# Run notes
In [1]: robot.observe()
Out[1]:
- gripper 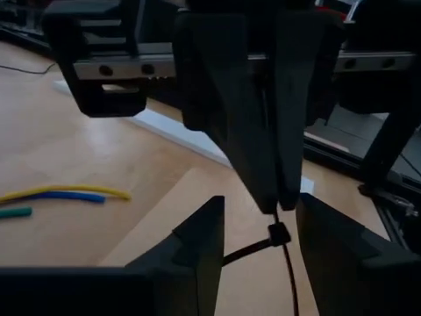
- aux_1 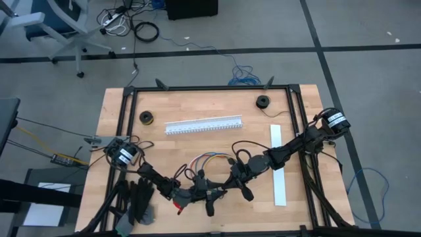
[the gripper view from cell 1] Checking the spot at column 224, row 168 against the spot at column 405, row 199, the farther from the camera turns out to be the spot at column 405, row 199.
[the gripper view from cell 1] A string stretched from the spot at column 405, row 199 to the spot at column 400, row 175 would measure 4.7 cm.
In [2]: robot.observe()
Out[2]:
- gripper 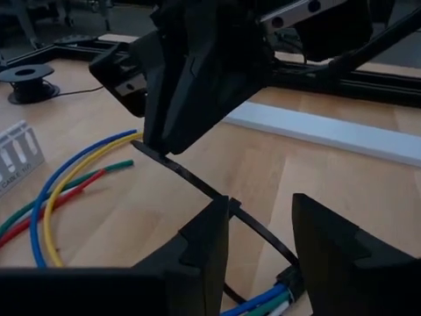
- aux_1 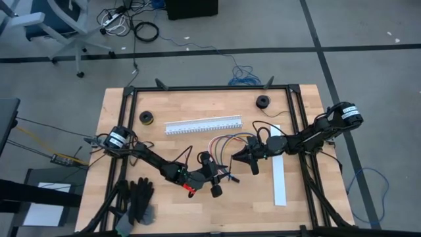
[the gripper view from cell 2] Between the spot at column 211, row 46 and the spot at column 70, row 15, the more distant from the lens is the spot at column 70, row 15.
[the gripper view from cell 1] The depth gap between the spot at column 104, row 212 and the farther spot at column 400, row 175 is 24.6 cm.
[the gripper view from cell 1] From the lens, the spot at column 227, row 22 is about 11.5 cm away.
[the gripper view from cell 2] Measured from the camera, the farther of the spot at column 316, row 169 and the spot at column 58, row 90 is the spot at column 58, row 90.
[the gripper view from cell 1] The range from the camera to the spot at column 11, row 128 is 30.1 cm.
